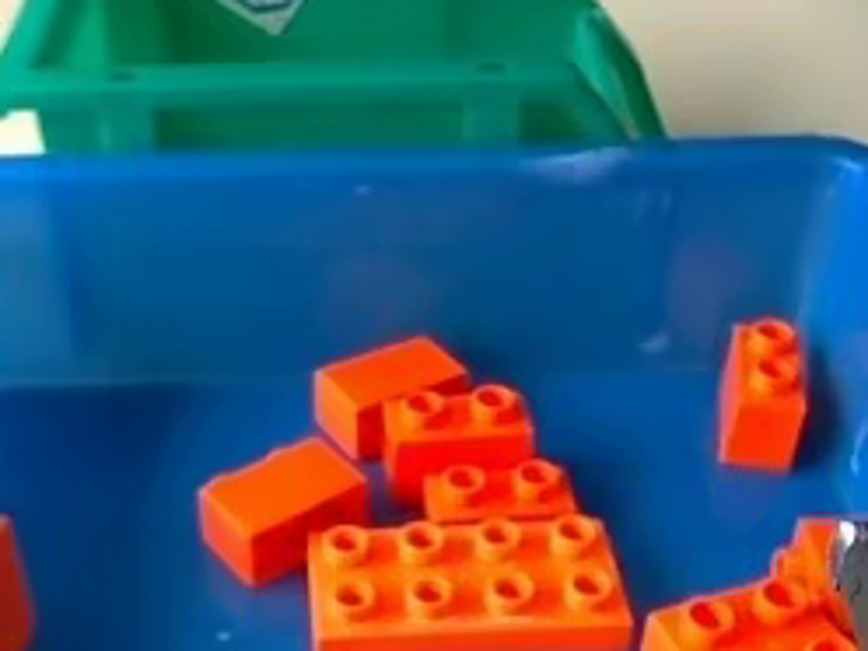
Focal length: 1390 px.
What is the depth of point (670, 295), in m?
0.324
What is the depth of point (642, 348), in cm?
33.1
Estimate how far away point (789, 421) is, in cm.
29.6
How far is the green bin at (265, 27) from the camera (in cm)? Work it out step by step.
Real size ≈ 16.6 cm
Opposite edges: (10, 33), (609, 21)
Size in the image = √((609 - 10)² + (33 - 21)²) = 599 px
Distance = focal length · real size / size in the image = 1390 · 16.6 / 599 = 38.5 cm
